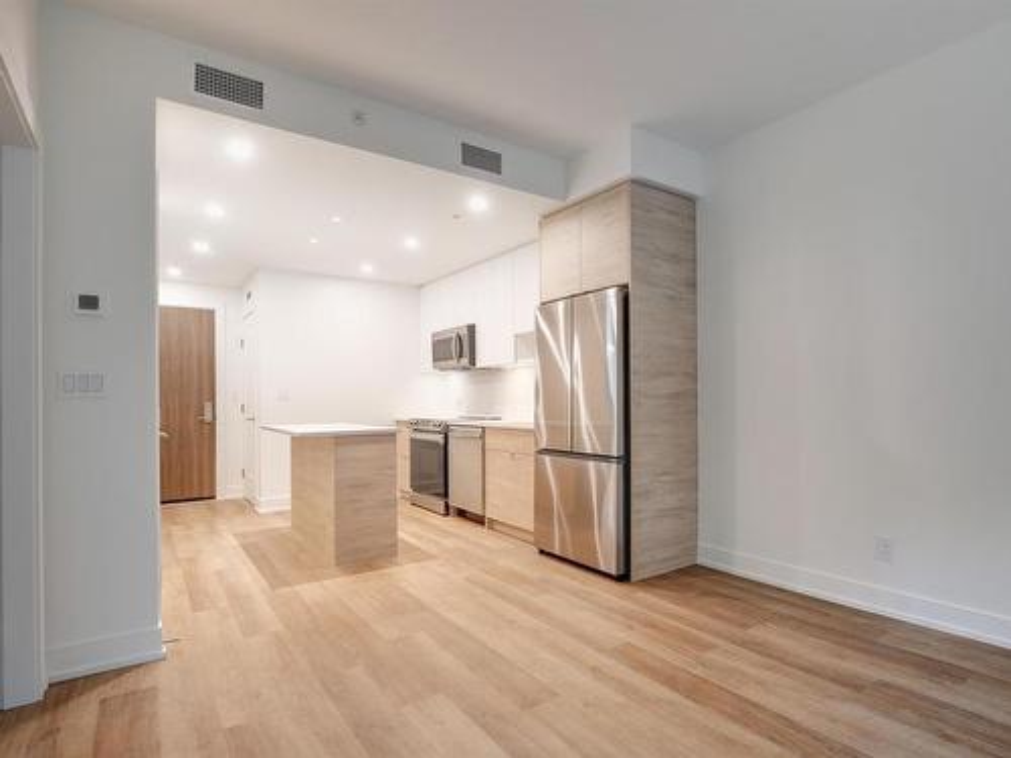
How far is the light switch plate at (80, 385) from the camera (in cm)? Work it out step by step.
Edges: (59, 384), (106, 384)
Real size ≈ 20.2 cm
Size in the image = 106 − 59 = 47 px
Focal length ≈ 550 px
Distance from the camera = focal length × real size ÷ size in the image = 550 × 20.2 ÷ 47 = 236.4 cm
